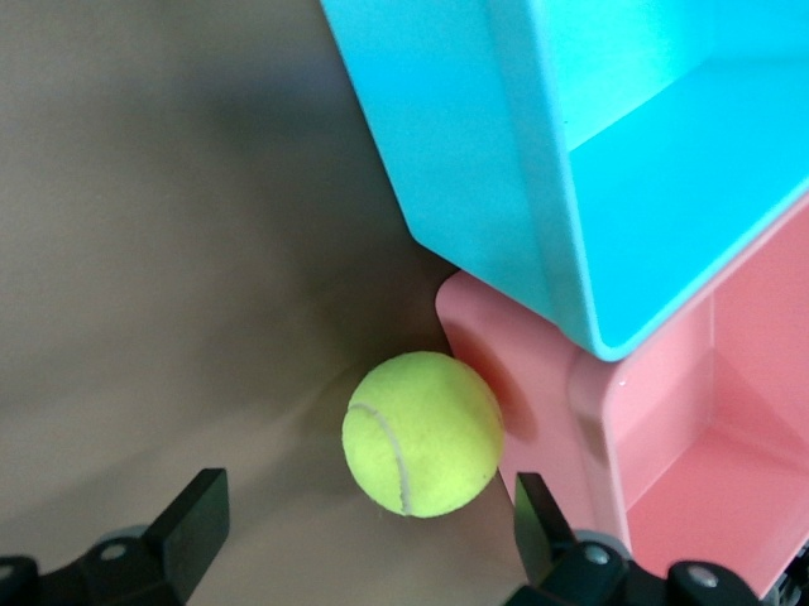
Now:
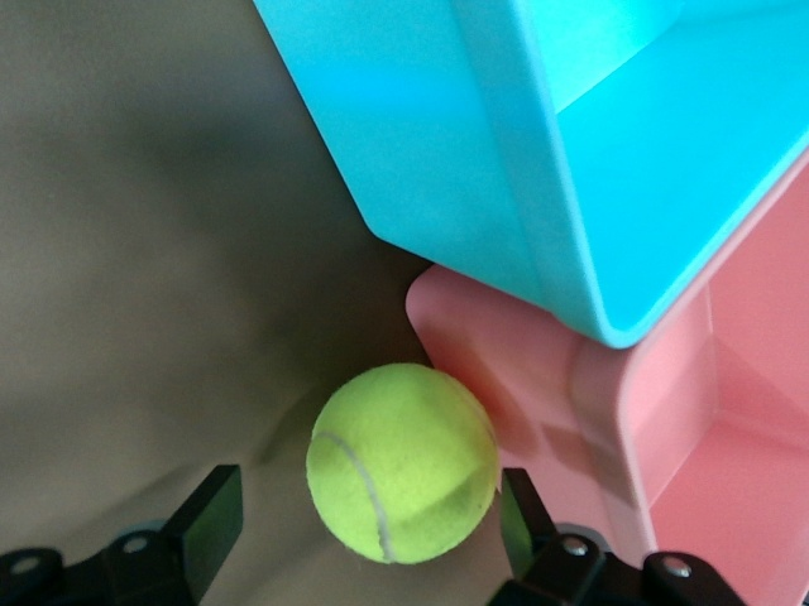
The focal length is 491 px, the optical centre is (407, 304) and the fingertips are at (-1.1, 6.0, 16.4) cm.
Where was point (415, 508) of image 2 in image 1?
[432, 471]
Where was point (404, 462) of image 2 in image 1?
[427, 434]
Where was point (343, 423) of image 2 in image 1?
[377, 397]
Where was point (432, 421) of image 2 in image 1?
[452, 403]
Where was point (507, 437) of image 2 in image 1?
[511, 424]
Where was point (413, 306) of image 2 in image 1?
[442, 301]
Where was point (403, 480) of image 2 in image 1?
[425, 448]
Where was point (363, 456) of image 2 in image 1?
[393, 426]
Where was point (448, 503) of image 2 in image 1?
[459, 470]
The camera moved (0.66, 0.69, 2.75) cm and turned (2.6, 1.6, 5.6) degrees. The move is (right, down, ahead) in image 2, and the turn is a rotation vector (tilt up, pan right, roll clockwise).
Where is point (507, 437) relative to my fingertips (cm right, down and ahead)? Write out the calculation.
Match in image 1: (511, 424)
Lens distortion: small
Without the rotation = (511, 424) rotated by (-2.6, -1.6, -5.6) degrees = (510, 437)
Shift in x = 510 - 507 = 3 px, too small to triangulate
Estimated depth ≈ 18.8 cm
Right of the camera = (x - centre x) * depth / focal length = (507 - 407) * 18.8 / 491 = 3.8 cm
Down from the camera = (y - centre y) * depth / focal length = (437 - 304) * 18.8 / 491 = 5.1 cm
Offset = (right, down, depth) - fingertips = (3.8, 5.1, 18.8) - (-1.1, 6.0, 16.4) = (4.9, -0.9, 2.4) cm
Between the fingers? no
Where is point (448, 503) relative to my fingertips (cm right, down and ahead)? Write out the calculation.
Match in image 1: (459, 470)
Lens distortion: small, but the parallax is too slight for a reliable depth
Estimated depth ≈ 14.9 cm
Right of the camera = (x - centre x) * depth / focal length = (448 - 407) * 14.9 / 491 = 1.2 cm
Down from the camera = (y - centre y) * depth / focal length = (503 - 304) * 14.9 / 491 = 6.0 cm
Offset = (right, down, depth) - fingertips = (1.2, 6.0, 14.9) - (-1.1, 6.0, 16.4) = (2.3, 0.0, -1.5) cm
Between the fingers? maybe
